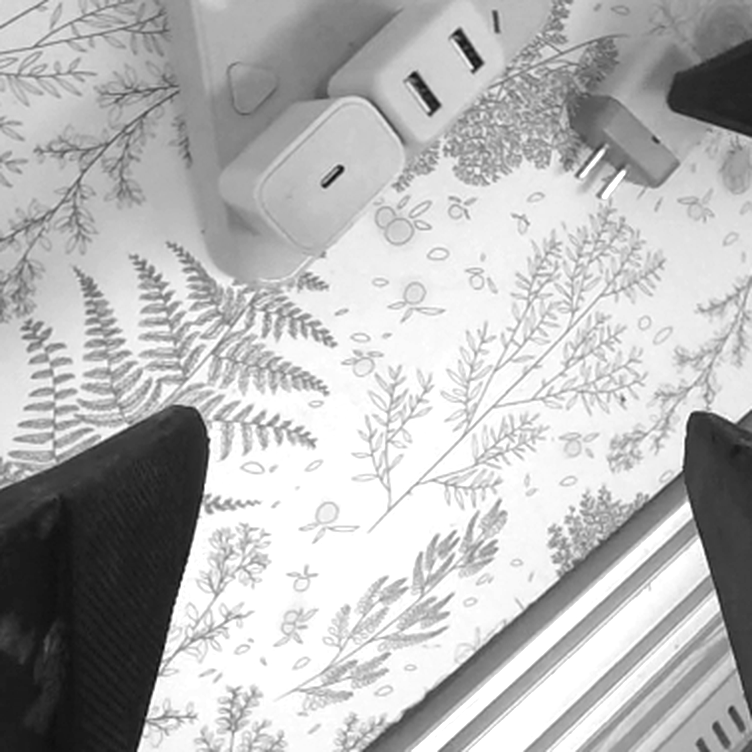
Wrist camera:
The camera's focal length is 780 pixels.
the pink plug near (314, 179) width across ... 45 millimetres
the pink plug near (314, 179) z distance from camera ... 205 millimetres
